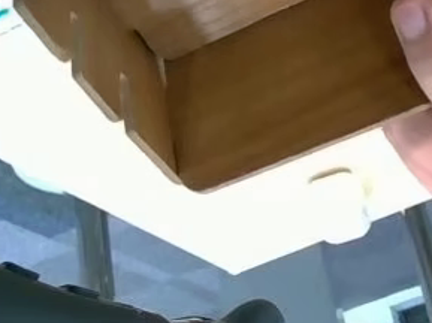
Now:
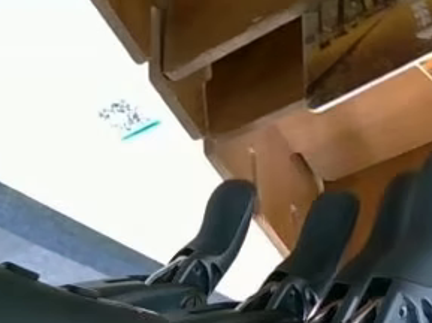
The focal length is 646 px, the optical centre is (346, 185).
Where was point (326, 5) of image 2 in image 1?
out of view
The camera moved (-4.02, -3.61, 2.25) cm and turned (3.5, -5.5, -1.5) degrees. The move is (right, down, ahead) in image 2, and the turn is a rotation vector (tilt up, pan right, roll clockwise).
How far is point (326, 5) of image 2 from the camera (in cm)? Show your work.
Same point in image 1: out of view, so can't triangulate
Estimated depth ≈ 15.5 cm
